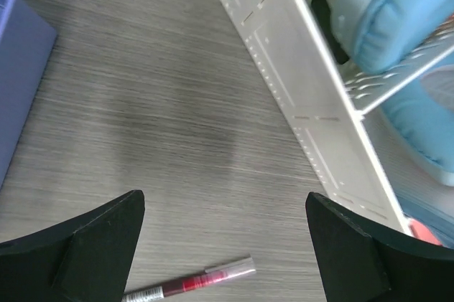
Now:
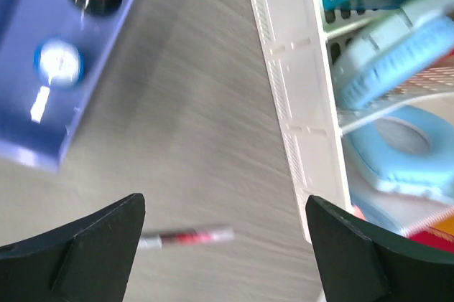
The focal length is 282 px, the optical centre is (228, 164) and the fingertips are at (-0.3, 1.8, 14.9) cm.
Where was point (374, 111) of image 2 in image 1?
[421, 65]
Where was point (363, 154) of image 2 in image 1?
[410, 137]
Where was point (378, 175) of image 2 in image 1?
[441, 165]
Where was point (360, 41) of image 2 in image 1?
out of view
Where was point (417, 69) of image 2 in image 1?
out of view
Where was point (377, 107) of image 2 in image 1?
[424, 57]
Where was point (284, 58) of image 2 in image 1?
[259, 28]
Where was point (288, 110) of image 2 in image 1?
[286, 95]
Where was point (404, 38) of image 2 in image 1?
out of view
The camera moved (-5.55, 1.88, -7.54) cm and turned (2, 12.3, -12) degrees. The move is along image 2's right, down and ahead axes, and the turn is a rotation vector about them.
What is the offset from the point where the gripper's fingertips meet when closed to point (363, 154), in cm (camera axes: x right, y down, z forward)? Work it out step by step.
Match in image 1: (410, 137)
Lens distortion: small
Corrected for the turn = (410, 137) rotated by (-2, -12.3, 12) degrees = (334, 178)
Parallax in x = 334 - 363 = -29 px
Pixels from centre = 334 - 228 = 106 px
Depth = (focal length × move right - pixels from centre × move ahead) / parallax = (282 × (-5.55) - 106 × (-7.54)) / (-29) = (-1565.1 - (-799.24)) / (-29) = -765.86 / (-29) = 26.4 cm
Right of the camera = (x - centre x) × depth / focal length = (363 - 228) × 26.4 / 282 = 12.6 cm
Down from the camera = (y - centre y) × depth / focal length = (154 - 164) × 26.4 / 282 = -0.9 cm
From the fingertips = (right, down, depth) - fingertips = (12.6, -0.9, 26.4) - (-0.3, 1.8, 14.9) = (12.9, -2.7, 11.5) cm
Would the fingertips close on that exact spot? no
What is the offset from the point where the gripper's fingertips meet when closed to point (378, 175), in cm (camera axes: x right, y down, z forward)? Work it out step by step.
Match in image 1: (441, 165)
Lens distortion: small
Corrected for the turn = (441, 165) rotated by (-2, -12.3, 12) degrees = (354, 207)
Parallax in y = 207 - 175 = 32 px
Pixels from centre = 207 - 164 = 43 px
Depth = (focal length × move down - pixels from centre × move ahead) / parallax = (282 × 1.88 - 43 × (-7.54)) / 32 = (530.16 - (-324.22)) / 32 = 854.38 / 32 = 26.7 cm
Right of the camera = (x - centre x) × depth / focal length = (378 - 228) × 26.7 / 282 = 14.2 cm
Down from the camera = (y - centre y) × depth / focal length = (175 - 164) × 26.7 / 282 = 1.0 cm
From the fingertips = (right, down, depth) - fingertips = (14.2, 1.0, 26.7) - (-0.3, 1.8, 14.9) = (14.5, -0.8, 11.8) cm
Would the fingertips close on that exact spot? no
